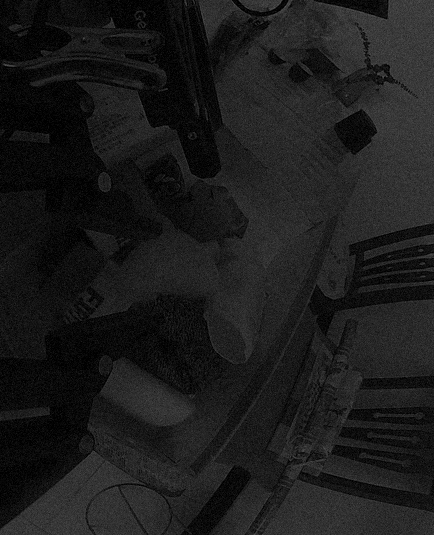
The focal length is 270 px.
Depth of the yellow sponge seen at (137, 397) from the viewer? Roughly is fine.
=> 13 cm.
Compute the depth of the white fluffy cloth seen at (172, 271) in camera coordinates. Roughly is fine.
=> Approximately 15 cm.
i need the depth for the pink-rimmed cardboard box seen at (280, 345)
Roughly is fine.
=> Maybe 16 cm.
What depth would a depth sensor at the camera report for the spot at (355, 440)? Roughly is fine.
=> Close to 58 cm.
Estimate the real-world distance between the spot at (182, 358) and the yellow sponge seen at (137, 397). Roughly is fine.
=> Around 4 cm.
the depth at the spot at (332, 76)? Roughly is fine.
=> The spot at (332, 76) sits about 81 cm away.
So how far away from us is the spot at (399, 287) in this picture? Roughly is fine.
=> Estimated at 79 cm.
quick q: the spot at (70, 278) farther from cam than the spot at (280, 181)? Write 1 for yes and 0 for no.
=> 0
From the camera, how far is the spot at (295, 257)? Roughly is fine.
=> I'd estimate 27 cm.
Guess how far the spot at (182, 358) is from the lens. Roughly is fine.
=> It's about 16 cm away.
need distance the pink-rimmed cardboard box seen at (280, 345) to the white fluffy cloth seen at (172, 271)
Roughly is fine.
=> Around 8 cm, point to point.
